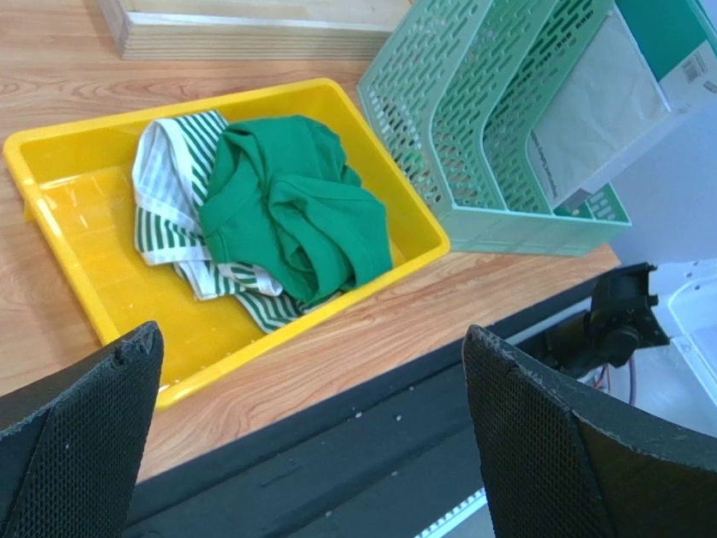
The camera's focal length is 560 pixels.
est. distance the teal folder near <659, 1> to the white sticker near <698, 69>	4.0 inches.
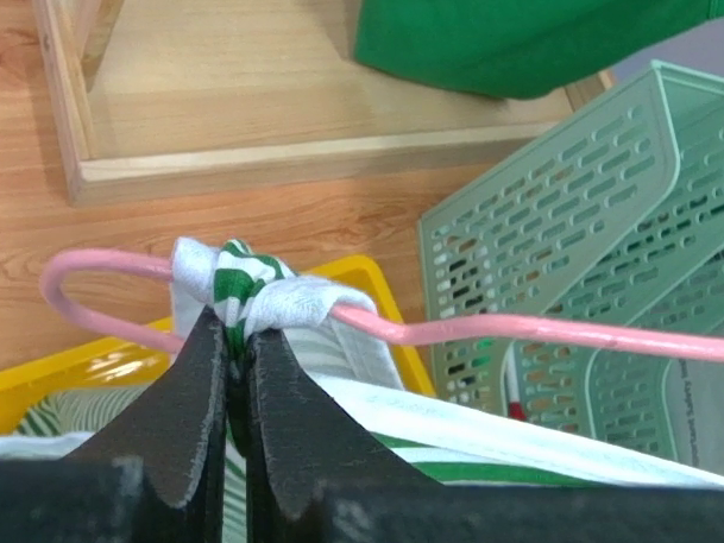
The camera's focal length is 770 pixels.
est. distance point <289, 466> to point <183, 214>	22.1 inches.
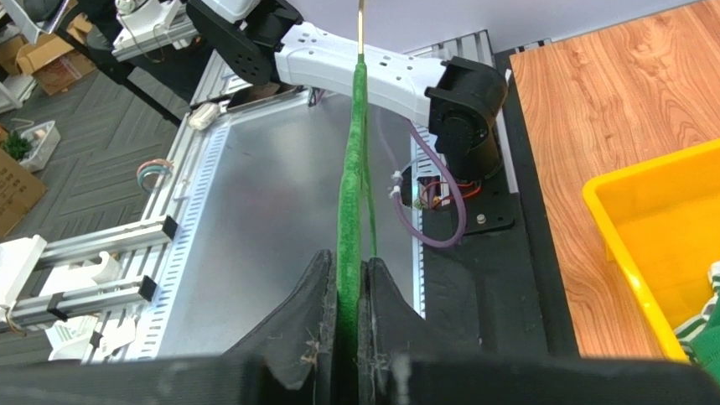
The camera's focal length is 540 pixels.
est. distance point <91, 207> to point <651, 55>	98.1 inches.
